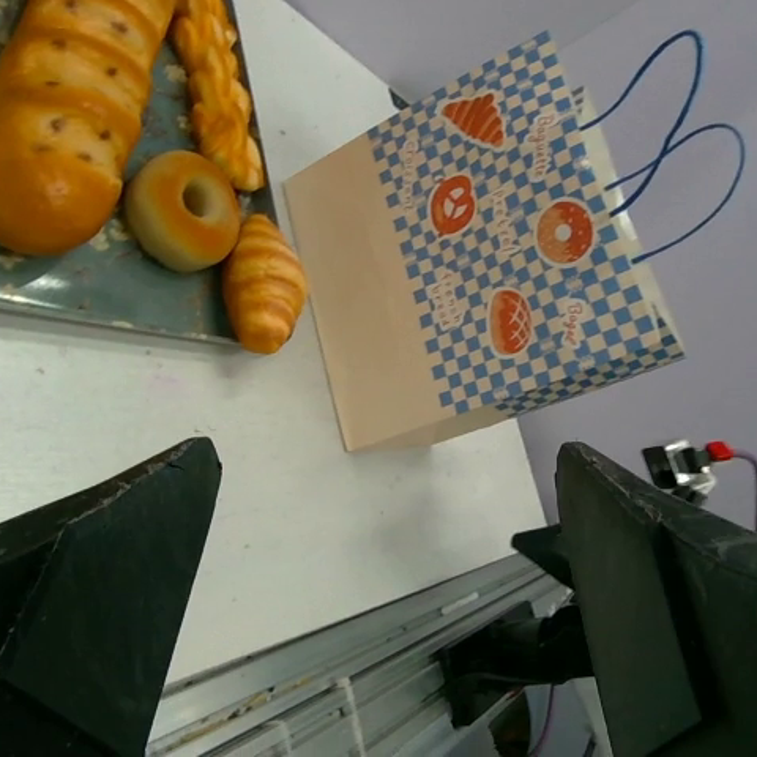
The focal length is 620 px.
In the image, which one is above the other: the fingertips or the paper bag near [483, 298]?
the paper bag near [483, 298]
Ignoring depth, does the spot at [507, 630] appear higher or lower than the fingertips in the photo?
lower
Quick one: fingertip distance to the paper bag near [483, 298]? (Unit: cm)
37.2
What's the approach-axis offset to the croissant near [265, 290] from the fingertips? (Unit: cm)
26.5
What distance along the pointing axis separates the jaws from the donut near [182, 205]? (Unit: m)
0.287
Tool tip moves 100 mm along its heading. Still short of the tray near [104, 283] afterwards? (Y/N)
Y
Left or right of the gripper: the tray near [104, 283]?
left
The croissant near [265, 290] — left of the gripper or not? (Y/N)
Y
